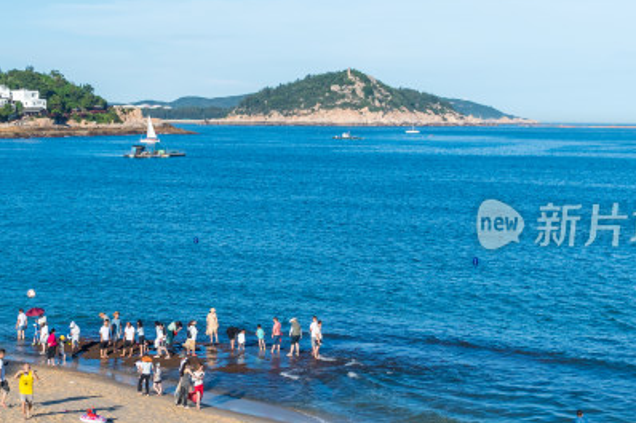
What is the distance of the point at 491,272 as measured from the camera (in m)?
50.4

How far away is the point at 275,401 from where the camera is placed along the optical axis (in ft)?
83.7

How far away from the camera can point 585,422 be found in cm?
2389

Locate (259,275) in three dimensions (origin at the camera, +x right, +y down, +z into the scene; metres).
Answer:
(-3.13, 3.42, 45.99)

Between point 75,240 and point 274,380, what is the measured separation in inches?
1247

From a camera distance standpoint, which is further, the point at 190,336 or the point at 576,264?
the point at 576,264

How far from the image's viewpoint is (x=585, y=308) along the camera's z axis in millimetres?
41415

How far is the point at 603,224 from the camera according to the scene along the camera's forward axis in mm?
75570

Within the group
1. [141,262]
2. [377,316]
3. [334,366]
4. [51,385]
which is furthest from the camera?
[141,262]

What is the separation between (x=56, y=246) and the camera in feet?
173

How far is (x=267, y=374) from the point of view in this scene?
93.0 ft

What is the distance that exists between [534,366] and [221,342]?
36.3 ft

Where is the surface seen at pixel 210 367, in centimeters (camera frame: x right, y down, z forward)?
(-364, 531, 2890)

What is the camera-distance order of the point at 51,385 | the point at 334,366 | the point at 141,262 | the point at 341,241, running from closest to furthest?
the point at 51,385 < the point at 334,366 < the point at 141,262 < the point at 341,241

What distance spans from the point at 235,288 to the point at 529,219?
42481 mm

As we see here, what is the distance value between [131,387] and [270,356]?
6149 millimetres

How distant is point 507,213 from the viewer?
79053 mm

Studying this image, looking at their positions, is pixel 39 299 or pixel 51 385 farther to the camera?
pixel 39 299

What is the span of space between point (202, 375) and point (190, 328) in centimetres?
607

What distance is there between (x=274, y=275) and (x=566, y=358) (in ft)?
58.8

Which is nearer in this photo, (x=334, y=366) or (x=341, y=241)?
(x=334, y=366)

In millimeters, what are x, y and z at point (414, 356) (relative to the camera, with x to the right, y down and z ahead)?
(3331, 5135, 31137)

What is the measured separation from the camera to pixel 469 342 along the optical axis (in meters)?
33.7
